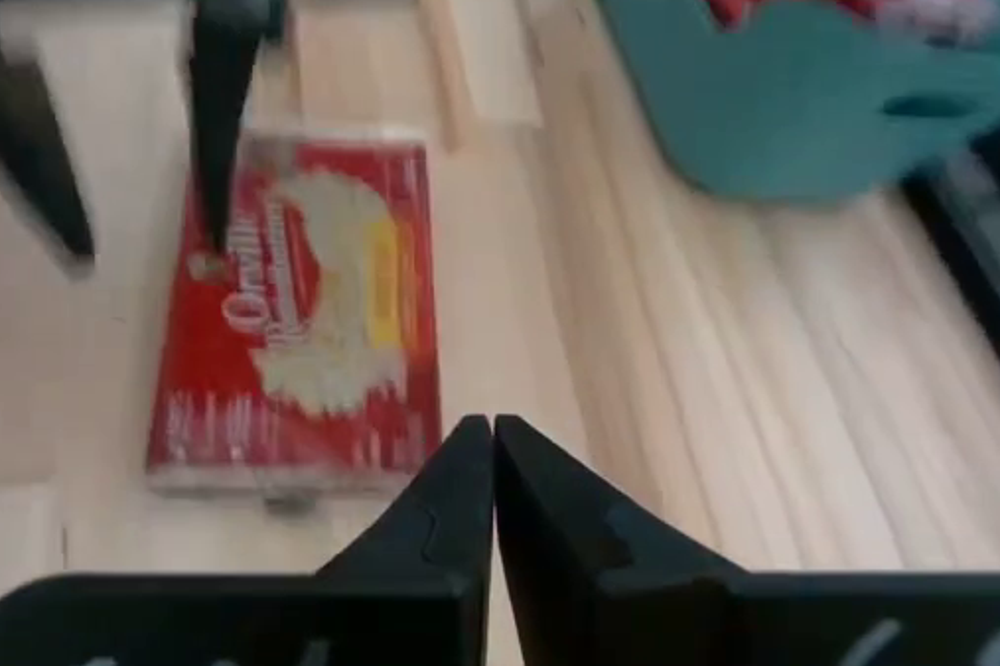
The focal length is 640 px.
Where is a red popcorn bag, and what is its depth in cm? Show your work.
Position in the image: (298, 406)
Endpoints: (171, 311), (435, 322)
Span in the image = √((435 - 171)² + (322 - 311)²) = 264 px
True span ≈ 10.2 cm
Depth = focal length · true span / span in the image = 640 · 10.2 / 264 = 24.7 cm
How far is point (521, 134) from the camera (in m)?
0.349
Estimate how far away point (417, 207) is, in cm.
29.1
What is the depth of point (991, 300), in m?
0.371
